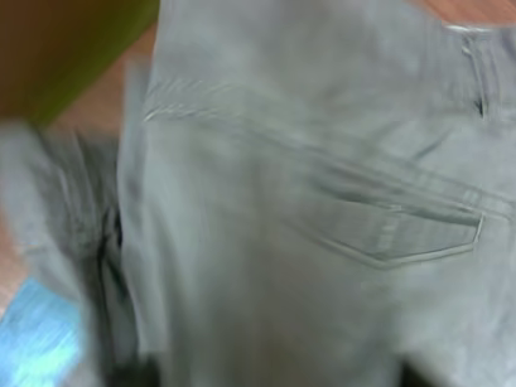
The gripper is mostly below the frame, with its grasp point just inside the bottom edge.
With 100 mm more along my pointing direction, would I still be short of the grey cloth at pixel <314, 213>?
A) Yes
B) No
A)
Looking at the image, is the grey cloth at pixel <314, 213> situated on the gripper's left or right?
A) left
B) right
B)
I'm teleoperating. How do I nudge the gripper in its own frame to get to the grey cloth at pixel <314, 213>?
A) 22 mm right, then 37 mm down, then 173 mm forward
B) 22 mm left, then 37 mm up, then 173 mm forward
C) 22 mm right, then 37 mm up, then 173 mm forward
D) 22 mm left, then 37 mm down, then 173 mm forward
A)
